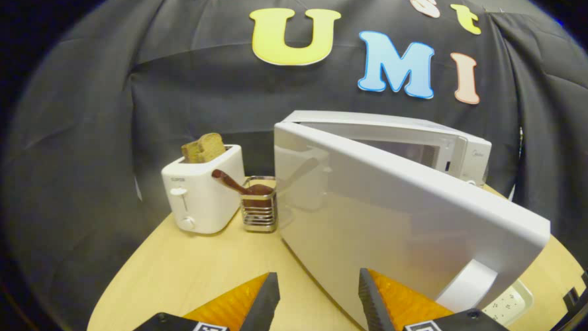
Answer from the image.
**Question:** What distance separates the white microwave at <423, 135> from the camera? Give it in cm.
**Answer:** 32.9

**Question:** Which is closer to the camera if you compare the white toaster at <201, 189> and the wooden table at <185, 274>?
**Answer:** wooden table

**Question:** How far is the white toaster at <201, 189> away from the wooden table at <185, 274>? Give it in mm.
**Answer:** 188

